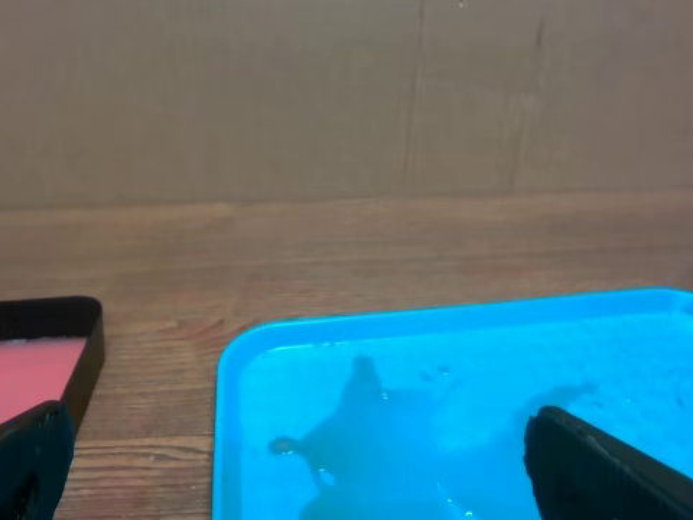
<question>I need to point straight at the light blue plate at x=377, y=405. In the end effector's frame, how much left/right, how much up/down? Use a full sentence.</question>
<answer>It's 5.2 centimeters right and 15.2 centimeters down in the gripper's frame.</answer>
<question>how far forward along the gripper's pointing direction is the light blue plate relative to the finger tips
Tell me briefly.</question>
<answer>Around 16.8 centimeters forward.</answer>
